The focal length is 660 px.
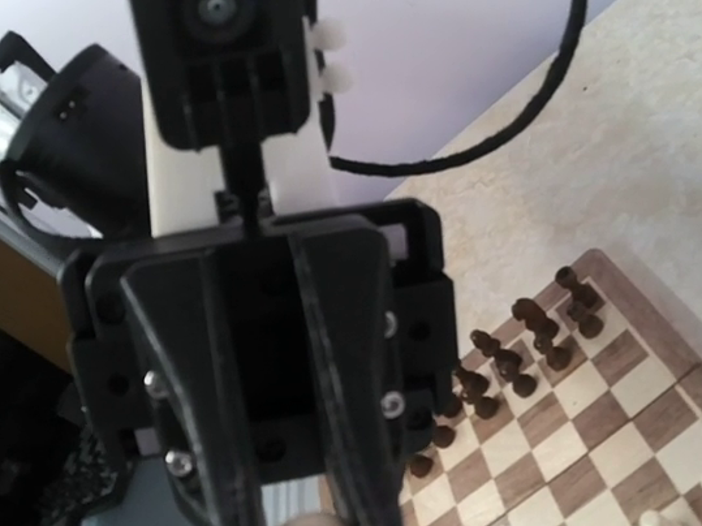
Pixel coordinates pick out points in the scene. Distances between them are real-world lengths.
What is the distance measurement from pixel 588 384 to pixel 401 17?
50.8 cm

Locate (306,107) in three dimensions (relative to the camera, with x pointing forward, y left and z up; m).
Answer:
(0.146, 0.010, 0.035)

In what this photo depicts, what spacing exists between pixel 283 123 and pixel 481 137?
63.5 cm

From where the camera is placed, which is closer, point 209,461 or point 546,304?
point 209,461

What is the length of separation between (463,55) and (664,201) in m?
0.375

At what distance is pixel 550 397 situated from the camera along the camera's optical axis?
410 mm

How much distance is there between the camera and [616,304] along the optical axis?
1.369 ft

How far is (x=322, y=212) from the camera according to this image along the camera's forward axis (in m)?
0.180

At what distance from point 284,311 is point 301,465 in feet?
0.134

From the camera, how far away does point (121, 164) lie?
0.224m

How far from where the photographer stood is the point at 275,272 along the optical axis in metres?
0.165

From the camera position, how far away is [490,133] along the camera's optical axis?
0.738 metres

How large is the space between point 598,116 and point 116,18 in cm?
51.9

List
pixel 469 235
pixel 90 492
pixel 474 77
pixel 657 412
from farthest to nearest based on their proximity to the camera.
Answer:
pixel 90 492, pixel 474 77, pixel 469 235, pixel 657 412

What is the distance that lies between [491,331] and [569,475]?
0.599 feet

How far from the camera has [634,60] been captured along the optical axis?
61.2 cm

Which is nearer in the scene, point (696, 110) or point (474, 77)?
point (696, 110)

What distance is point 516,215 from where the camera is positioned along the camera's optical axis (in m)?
0.606

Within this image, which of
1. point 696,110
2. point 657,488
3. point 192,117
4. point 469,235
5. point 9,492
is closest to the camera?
point 192,117

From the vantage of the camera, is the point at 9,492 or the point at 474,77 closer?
the point at 474,77

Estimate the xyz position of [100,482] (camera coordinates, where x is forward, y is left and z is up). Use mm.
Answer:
(869, 349, -308)

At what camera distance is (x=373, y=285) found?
0.458 ft

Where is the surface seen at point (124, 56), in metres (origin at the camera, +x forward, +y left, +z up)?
(0.712, 0.257, 0.234)
